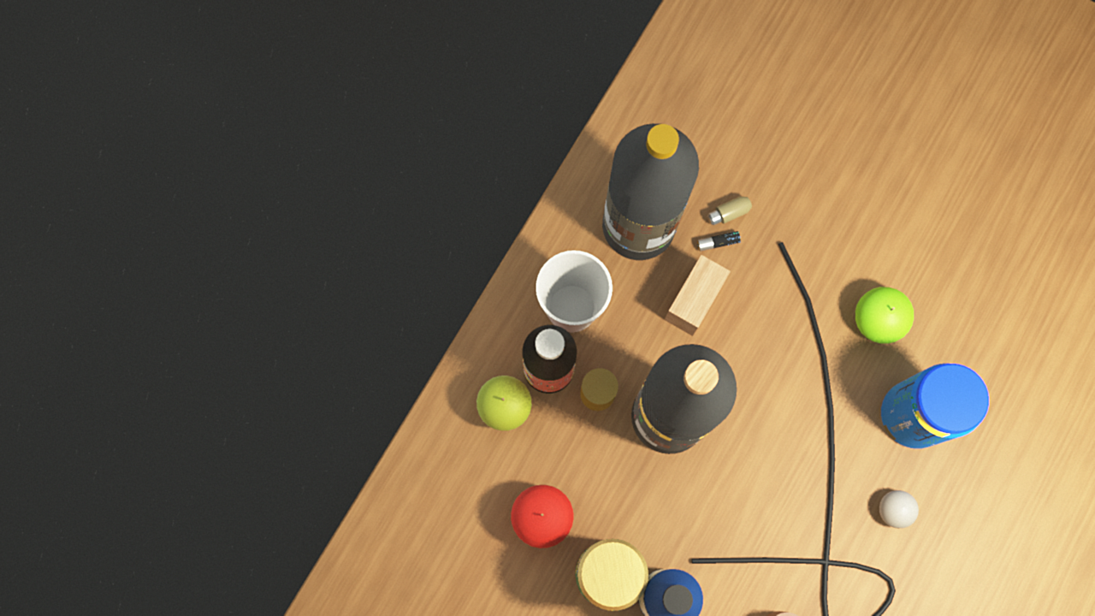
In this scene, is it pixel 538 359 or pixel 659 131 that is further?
pixel 538 359

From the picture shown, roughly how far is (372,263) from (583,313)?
85.4 cm

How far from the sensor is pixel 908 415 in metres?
1.384

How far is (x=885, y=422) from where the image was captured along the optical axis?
147.0cm

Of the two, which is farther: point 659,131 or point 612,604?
point 612,604

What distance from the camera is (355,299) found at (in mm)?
2269

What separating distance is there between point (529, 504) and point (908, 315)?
480mm

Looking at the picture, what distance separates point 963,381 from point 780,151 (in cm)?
37.0

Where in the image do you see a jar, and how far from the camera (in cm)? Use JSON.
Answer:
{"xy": [935, 405], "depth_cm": 134.3}

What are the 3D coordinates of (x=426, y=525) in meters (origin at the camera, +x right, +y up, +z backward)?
(-0.138, -0.248, -1.463)

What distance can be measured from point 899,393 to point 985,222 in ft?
0.874

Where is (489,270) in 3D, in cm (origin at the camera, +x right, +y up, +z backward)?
(-10.3, 6.6, -228.0)

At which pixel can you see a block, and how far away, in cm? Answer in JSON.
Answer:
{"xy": [696, 295], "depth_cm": 146.2}

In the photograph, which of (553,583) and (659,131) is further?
(553,583)

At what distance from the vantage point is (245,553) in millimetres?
2179

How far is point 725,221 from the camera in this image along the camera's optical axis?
4.989ft

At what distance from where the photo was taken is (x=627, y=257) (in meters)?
1.525

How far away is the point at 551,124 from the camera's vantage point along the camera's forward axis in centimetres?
233.6

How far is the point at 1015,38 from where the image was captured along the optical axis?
1586 millimetres
